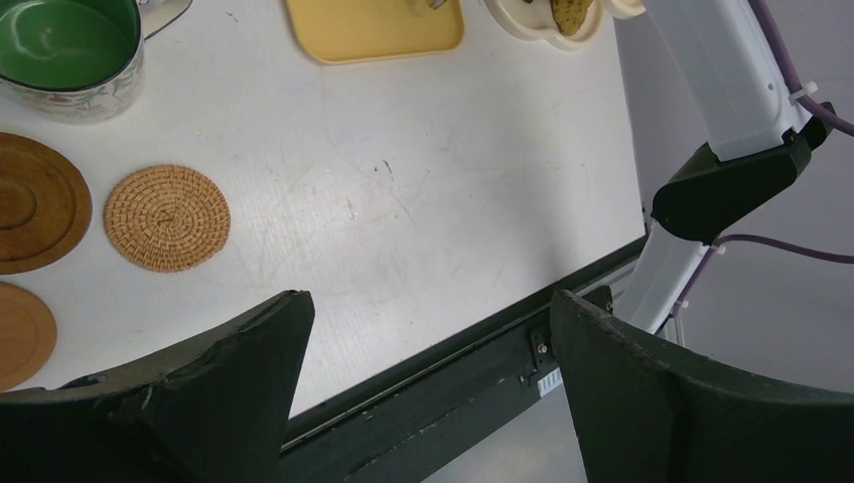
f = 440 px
Query: To slide the patterned mug toward the centre of the photo, which side of it should I push, left or right?
Result: left
Query: Which answer, right or left, is the true side of the gripper where the patterned mug sits in the camera view?
Result: left
